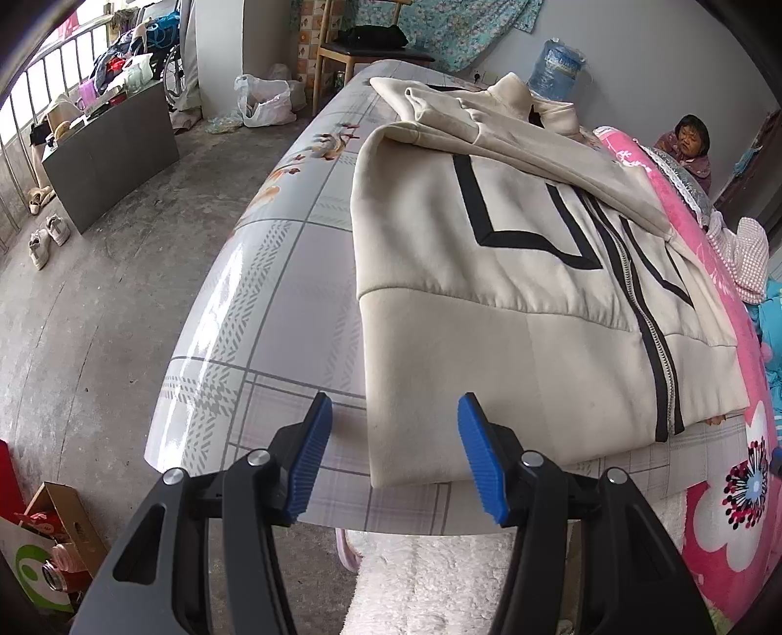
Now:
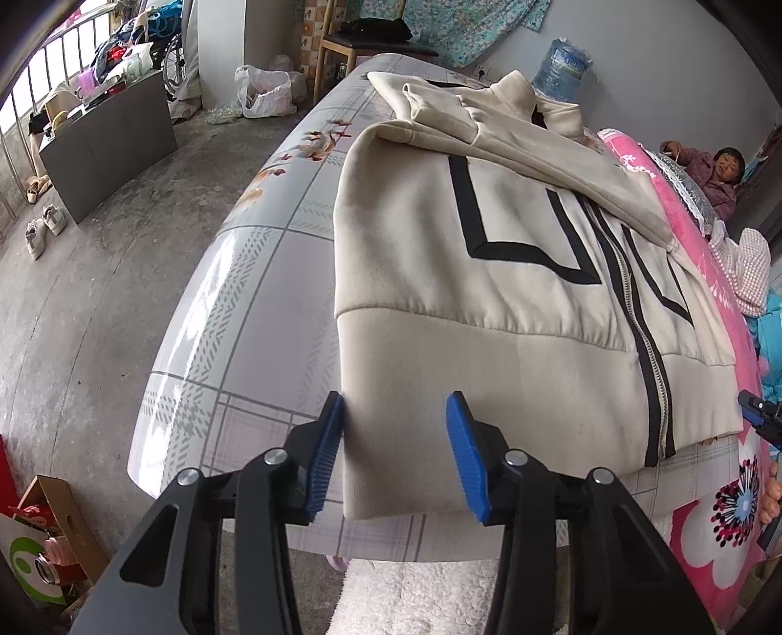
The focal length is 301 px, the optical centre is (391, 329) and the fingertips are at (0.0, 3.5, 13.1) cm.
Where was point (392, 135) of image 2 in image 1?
[399, 136]
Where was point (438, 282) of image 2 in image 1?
[451, 267]
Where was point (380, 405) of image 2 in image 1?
[401, 380]
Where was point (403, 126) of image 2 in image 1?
[409, 127]
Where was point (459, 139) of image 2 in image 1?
[462, 139]
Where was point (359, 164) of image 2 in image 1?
[370, 163]
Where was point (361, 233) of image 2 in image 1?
[378, 224]
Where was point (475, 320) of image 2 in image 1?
[487, 300]
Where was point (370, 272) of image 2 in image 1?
[389, 257]
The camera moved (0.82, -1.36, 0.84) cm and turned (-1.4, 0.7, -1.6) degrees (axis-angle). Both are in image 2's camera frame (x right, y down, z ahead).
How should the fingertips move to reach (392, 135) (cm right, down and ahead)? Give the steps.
Match in image 1: (399, 136)
Lens distortion: too large to triangulate
Estimated depth ≈ 20.7 cm
Right of the camera ≈ 0.1 cm
Down from the camera ≈ -15.7 cm
From the fingertips = (right, down, depth) - fingertips = (0.1, -15.7, 20.7) - (0.0, 3.5, 13.1) = (0.1, -19.2, 7.6) cm
If I closed now, would that point be between the fingertips? no
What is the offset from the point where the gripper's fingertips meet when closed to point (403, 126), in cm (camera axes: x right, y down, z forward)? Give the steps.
Match in image 1: (409, 127)
Lens distortion: too large to triangulate
Estimated depth ≈ 20.9 cm
Right of the camera ≈ 1.0 cm
Down from the camera ≈ -16.9 cm
From the fingertips = (right, down, depth) - fingertips = (1.0, -16.9, 20.9) - (0.0, 3.5, 13.1) = (1.0, -20.4, 7.8) cm
If I closed now, would that point be between the fingertips? no
